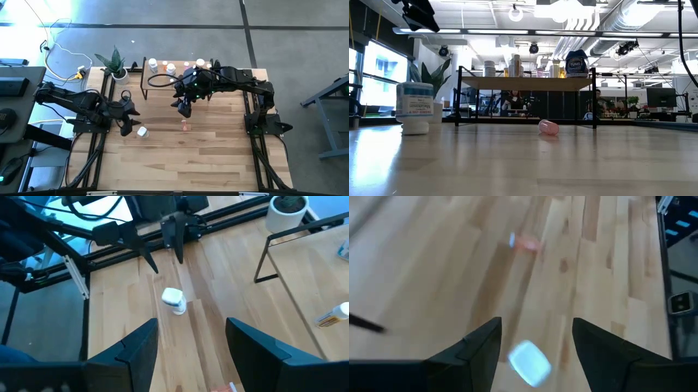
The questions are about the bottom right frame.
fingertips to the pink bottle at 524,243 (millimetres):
315
